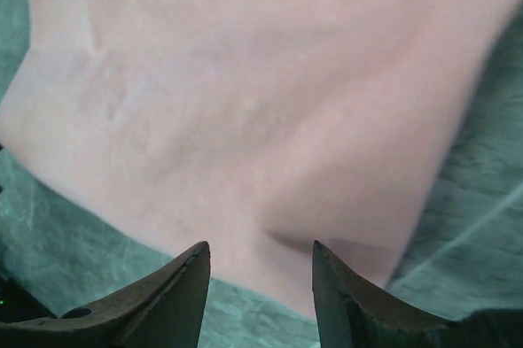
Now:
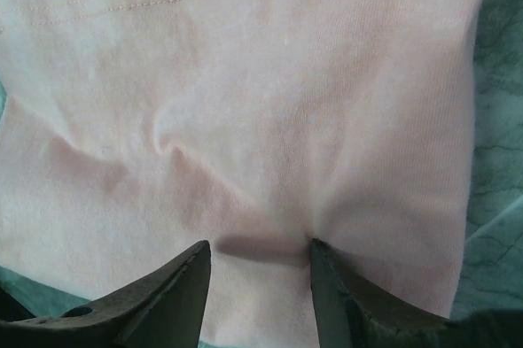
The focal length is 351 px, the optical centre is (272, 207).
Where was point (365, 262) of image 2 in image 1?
hidden
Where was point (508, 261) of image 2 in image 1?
[439, 289]
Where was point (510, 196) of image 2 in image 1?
[439, 244]
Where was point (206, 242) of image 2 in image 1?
moved
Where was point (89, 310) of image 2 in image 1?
on the gripper
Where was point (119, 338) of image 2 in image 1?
on the gripper
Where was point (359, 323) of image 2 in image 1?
on the gripper
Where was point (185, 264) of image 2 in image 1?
on the gripper
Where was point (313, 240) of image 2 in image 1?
moved
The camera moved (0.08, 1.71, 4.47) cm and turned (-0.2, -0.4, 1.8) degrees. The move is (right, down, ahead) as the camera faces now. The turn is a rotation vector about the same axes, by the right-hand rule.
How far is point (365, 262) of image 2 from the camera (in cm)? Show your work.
In image 1: hidden, so can't triangulate
Depth: about 13.3 cm
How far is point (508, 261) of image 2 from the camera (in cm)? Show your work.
In image 1: (439, 289)
Lens distortion: small
Corrected for the turn = (439, 289) rotated by (0.2, 0.4, -1.8) degrees = (444, 283)
Parallax in x = 444 - 508 = -64 px
Pixels from centre = 444 - 272 = 172 px
Depth = (focal length * move right - pixels from centre * move ahead) / parallax = (351 * 0.08 - 172 * 4.47) / (-64) = (28.08 - 768.84) / (-64) = -740.76 / (-64) = 11.6 cm
